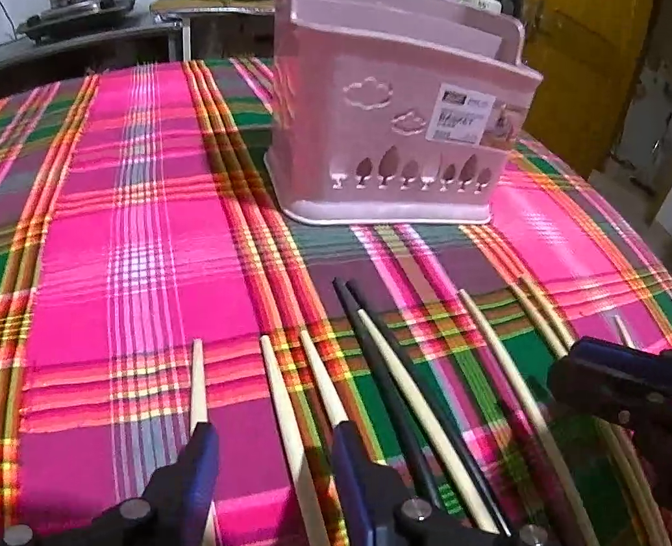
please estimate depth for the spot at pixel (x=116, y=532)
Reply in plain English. The estimated depth of the spot at pixel (x=116, y=532) from the camera is 5.8 cm.
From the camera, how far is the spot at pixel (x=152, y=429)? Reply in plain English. The z-distance from the camera to the spot at pixel (x=152, y=429) is 12.4 cm.
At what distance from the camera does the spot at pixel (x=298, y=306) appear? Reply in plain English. The spot at pixel (x=298, y=306) appears at a camera distance of 17.9 cm.
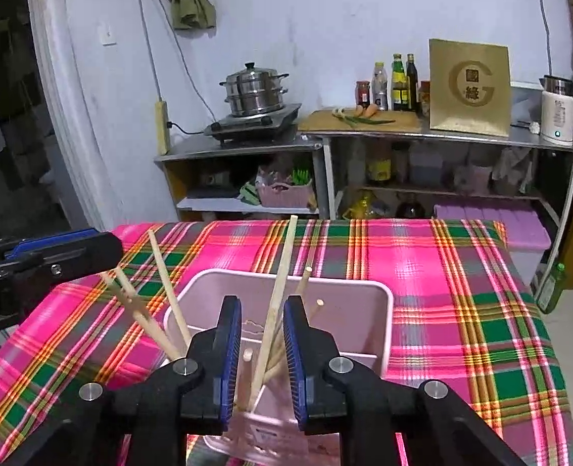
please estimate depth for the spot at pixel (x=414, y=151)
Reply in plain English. The estimated depth of the spot at pixel (x=414, y=151) from the camera is 126.6 cm.
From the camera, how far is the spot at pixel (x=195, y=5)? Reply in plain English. The z-distance from the camera to the spot at pixel (x=195, y=5) is 120.2 cm.
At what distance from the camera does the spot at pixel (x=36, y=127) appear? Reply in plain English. The spot at pixel (x=36, y=127) appears at a camera distance of 209.8 cm.
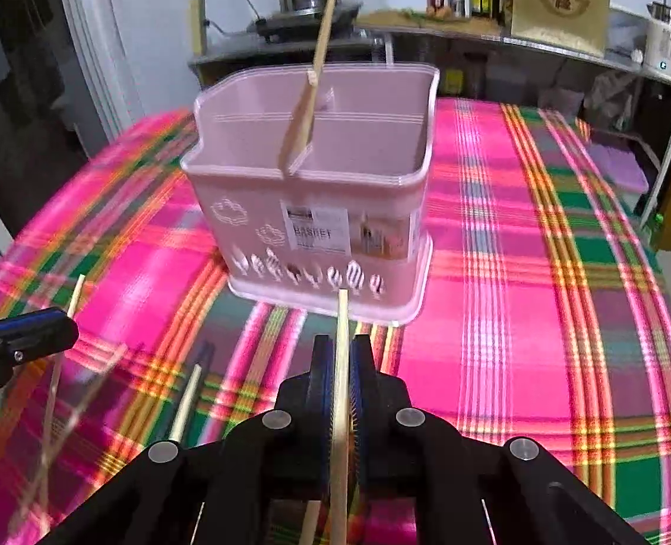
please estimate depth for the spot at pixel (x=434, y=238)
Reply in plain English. The estimated depth of the spot at pixel (x=434, y=238) from the camera is 29.2 cm.
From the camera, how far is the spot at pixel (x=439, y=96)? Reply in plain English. The z-distance from the camera to the spot at pixel (x=439, y=96) is 127.7 cm.
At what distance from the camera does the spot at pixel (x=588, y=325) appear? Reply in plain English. The spot at pixel (x=588, y=325) appears at a camera distance of 21.1 cm.
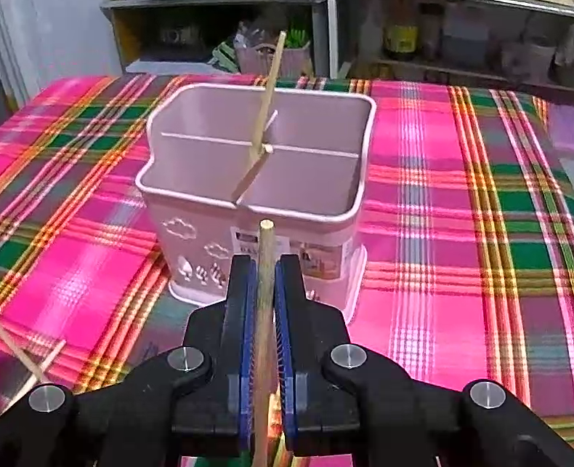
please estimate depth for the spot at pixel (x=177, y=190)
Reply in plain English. The estimated depth of the spot at pixel (x=177, y=190) from the camera is 32.8 cm.
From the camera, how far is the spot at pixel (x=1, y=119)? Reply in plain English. The z-distance from the camera to the spot at pixel (x=1, y=119) is 171.3 cm.
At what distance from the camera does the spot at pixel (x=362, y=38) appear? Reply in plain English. The spot at pixel (x=362, y=38) appears at a camera distance of 141.0 cm.
